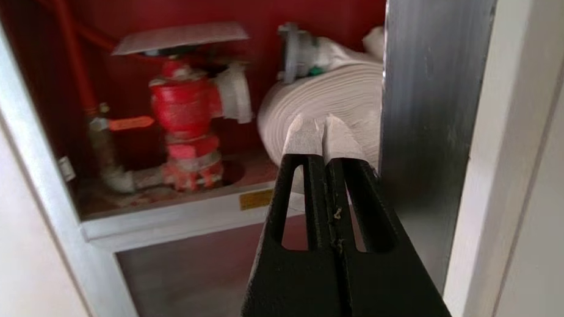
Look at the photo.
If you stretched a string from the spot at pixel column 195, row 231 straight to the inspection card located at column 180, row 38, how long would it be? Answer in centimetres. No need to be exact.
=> 34
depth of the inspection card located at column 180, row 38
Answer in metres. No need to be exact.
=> 0.61
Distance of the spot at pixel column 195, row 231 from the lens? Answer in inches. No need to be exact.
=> 29
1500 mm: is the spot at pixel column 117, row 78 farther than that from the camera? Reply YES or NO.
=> NO
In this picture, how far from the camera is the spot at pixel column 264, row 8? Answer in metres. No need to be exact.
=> 0.72
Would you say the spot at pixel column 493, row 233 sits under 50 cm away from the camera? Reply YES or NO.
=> NO
